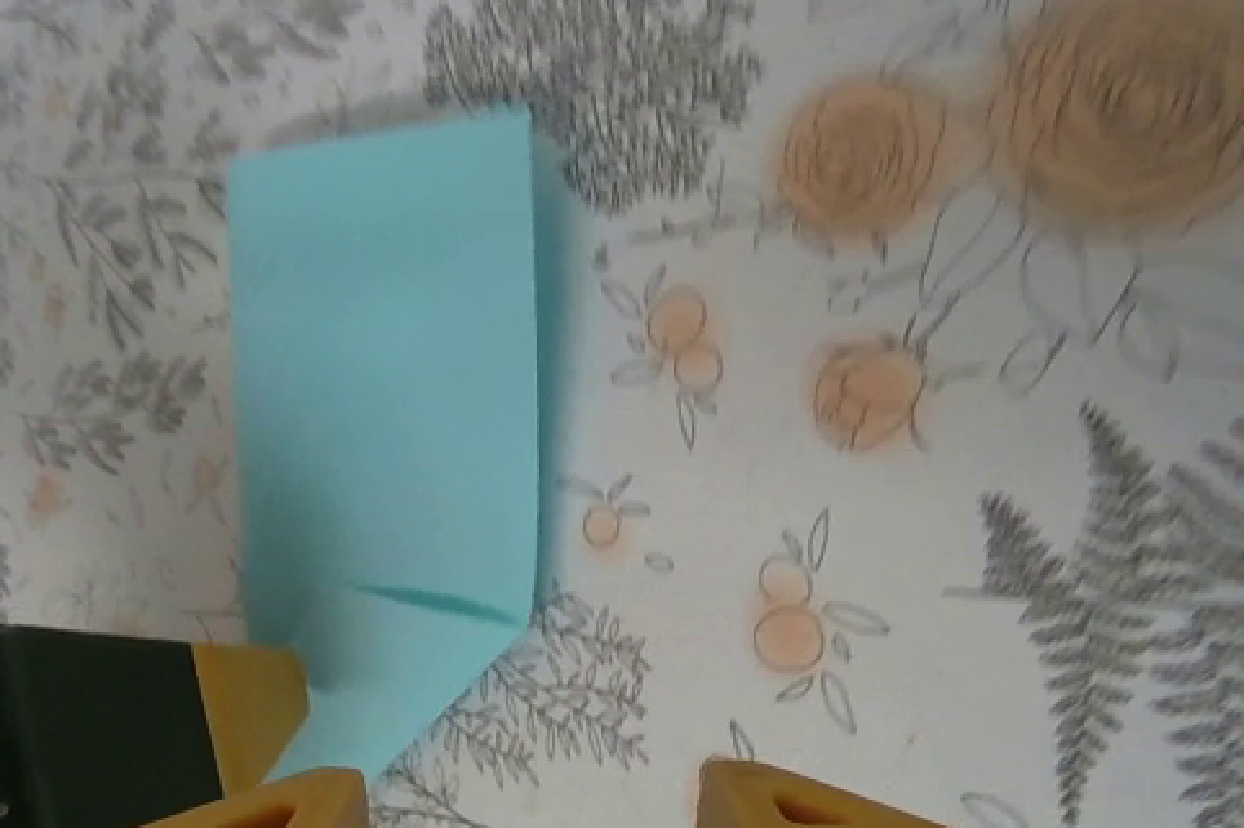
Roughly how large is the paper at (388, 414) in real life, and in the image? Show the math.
Actual size ≈ 14.0 cm
Opposite edges: (378, 134), (401, 750)
Size in the image = √((401 - 378)² + (750 - 134)²) = 616 px
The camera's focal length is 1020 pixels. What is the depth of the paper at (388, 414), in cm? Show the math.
Depth = focal length × actual size / size in the image = 1020 × 14.0 / 616 = 23.2 cm
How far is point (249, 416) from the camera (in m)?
0.263
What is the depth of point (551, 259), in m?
0.209
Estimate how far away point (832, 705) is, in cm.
17.2
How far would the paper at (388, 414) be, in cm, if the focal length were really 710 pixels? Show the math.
Depth = focal length × actual size / size in the image = 710 × 14.0 / 616 = 16.1 cm
